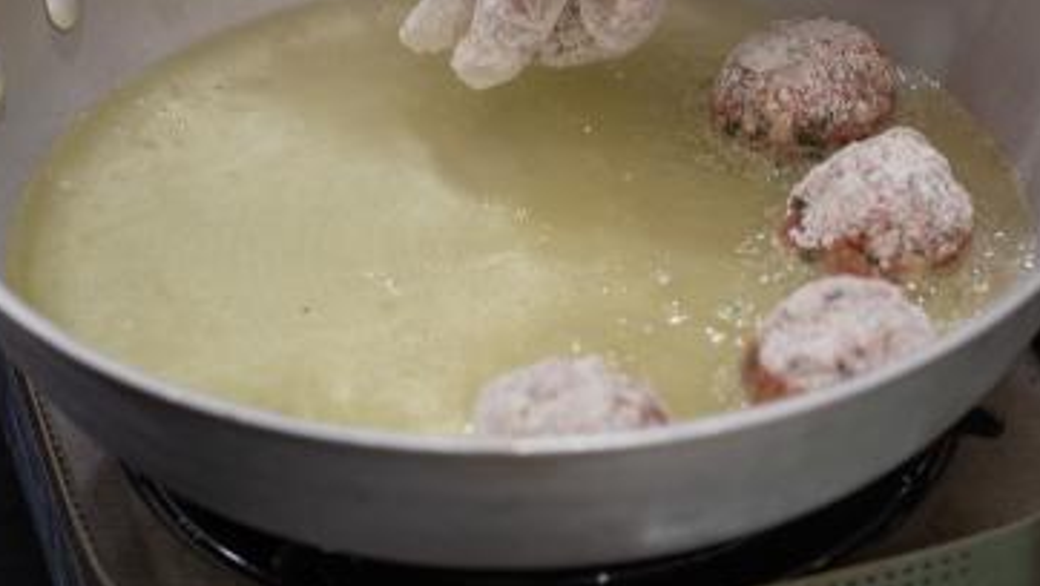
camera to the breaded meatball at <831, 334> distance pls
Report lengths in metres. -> 0.746 m
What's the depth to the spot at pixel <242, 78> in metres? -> 0.904 m
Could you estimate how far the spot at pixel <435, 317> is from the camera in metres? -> 0.808 m
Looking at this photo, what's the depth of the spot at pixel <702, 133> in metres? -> 0.889 m
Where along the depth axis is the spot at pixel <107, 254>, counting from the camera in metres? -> 0.834 m
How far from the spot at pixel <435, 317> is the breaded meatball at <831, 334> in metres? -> 0.115 m
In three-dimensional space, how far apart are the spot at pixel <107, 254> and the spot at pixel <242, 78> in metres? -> 0.089 m
